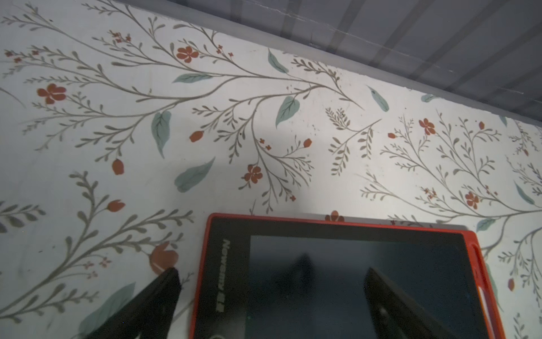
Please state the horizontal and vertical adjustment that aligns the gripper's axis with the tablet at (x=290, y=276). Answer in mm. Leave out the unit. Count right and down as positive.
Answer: [13, 26]
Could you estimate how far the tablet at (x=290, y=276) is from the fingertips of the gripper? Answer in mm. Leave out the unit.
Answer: 34
